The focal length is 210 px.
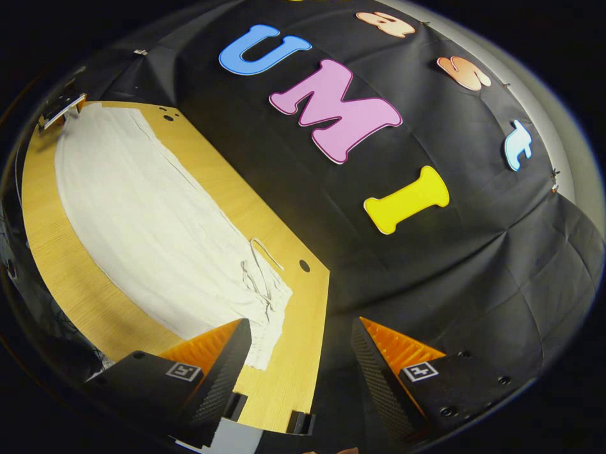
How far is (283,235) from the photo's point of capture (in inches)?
31.98

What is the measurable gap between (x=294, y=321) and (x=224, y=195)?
0.503 m

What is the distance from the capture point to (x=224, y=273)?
0.410 m

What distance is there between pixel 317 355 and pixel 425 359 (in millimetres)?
497

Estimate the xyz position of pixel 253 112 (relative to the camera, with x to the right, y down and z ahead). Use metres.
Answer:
(-0.193, -0.526, 0.689)

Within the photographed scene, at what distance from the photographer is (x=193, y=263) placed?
355 millimetres

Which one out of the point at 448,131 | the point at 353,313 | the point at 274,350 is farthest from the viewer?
the point at 353,313

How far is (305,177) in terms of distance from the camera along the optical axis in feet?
2.517

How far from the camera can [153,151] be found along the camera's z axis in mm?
472

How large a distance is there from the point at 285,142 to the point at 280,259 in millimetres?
492

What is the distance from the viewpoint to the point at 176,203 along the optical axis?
16.69 inches

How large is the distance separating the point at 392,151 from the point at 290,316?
26.94 inches

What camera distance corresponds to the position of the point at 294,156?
0.740 m

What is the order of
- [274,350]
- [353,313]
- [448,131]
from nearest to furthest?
[274,350] → [448,131] → [353,313]

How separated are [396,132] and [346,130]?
0.178 metres

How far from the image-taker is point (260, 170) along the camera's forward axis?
809 mm

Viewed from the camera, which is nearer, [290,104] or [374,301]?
[290,104]

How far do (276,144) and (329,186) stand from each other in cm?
27.9

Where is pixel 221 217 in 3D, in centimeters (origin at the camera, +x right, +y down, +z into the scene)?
(-23.3, -3.3, 55.2)

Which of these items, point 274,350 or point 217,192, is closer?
point 274,350

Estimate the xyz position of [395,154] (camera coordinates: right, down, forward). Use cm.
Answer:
(32.5, -29.2, 63.1)

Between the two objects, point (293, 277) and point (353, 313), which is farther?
point (353, 313)

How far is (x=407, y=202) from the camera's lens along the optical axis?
2.281 feet
